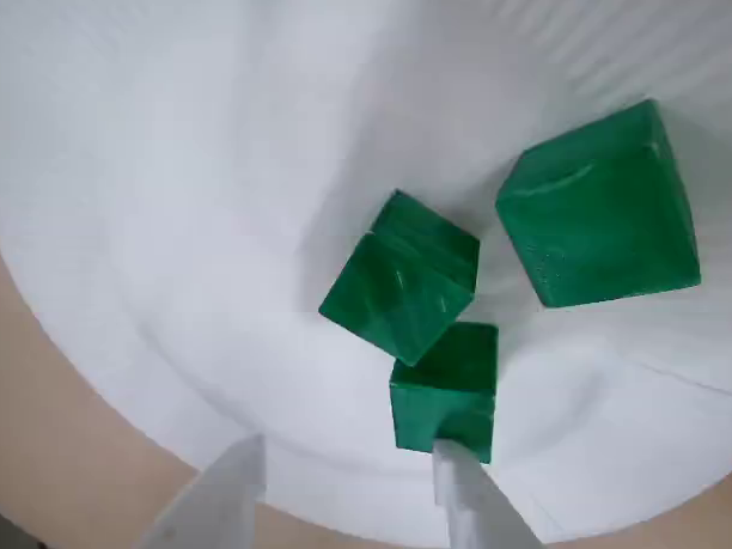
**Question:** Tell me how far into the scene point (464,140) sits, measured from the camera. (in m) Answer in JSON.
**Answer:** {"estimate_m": 0.083}

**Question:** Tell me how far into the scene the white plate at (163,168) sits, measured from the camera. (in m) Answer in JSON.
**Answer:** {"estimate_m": 0.095}

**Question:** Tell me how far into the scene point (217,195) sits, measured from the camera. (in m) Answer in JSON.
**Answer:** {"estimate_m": 0.096}

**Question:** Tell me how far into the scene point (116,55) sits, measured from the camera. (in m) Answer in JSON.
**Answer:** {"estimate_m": 0.084}

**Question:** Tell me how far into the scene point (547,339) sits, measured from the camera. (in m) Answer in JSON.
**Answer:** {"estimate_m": 0.099}

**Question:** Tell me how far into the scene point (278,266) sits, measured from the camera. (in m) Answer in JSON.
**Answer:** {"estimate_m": 0.102}

